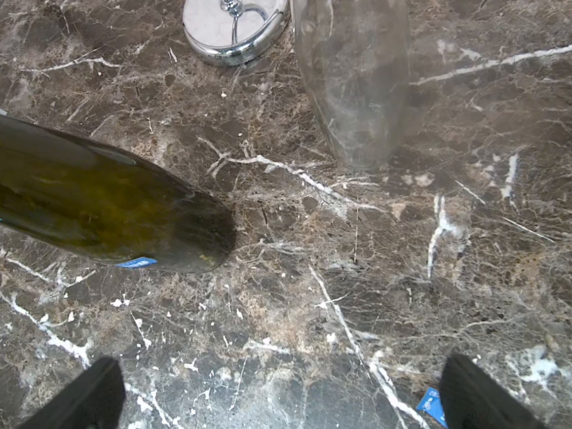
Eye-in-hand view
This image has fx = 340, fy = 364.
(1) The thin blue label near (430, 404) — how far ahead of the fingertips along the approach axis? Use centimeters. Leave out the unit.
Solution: 10.6
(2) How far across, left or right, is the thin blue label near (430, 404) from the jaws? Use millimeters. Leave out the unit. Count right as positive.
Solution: +117
